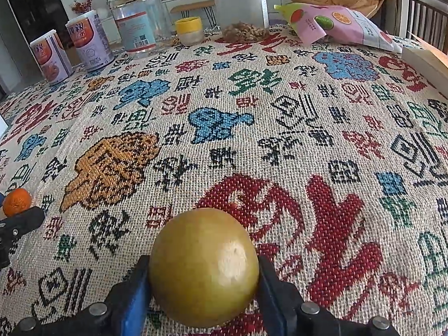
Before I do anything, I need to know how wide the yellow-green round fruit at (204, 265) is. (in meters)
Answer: Something like 0.048 m.
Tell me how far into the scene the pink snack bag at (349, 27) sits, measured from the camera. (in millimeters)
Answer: The depth is 259 mm.
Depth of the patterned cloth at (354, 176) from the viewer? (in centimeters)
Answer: Its depth is about 15.0 cm.
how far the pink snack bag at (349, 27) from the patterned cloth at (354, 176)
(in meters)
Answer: My estimate is 0.291 m.
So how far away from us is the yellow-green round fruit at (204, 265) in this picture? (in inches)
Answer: It's roughly 3.7 in from the lens.
